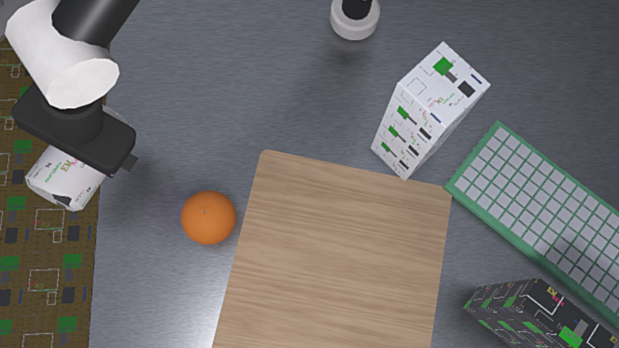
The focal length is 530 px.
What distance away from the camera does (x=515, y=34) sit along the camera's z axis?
0.796m

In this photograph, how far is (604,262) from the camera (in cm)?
69.2

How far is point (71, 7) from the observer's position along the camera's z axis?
37.1 centimetres

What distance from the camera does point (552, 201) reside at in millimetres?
712

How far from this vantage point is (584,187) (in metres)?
0.721

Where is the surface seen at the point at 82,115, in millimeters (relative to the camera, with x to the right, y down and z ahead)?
(-194, -51, 463)

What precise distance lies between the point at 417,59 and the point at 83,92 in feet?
1.693

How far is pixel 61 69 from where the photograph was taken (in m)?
0.368

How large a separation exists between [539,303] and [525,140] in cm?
30.0

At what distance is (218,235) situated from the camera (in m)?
0.665

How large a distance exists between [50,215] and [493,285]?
53.72 inches

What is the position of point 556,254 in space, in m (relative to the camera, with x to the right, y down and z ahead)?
(0.330, 0.107, 0.695)

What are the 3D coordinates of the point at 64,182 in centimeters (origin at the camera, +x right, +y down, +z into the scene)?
(-26.8, 0.9, 59.4)

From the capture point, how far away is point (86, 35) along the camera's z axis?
0.378m

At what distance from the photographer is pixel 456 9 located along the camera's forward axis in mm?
806

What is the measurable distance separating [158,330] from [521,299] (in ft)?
1.439
